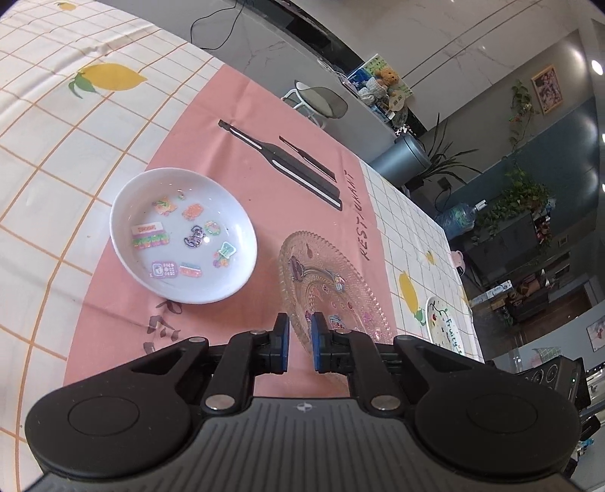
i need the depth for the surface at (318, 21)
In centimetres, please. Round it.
Roughly 124cm.
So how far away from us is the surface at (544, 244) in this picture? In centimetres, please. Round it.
Estimated at 263cm.
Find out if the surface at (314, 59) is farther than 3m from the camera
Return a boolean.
false
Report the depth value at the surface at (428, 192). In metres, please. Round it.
It's roughly 2.38m from the lens.
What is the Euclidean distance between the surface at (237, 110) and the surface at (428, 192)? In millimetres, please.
Best guess: 2459mm.
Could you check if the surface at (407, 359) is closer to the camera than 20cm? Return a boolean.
true
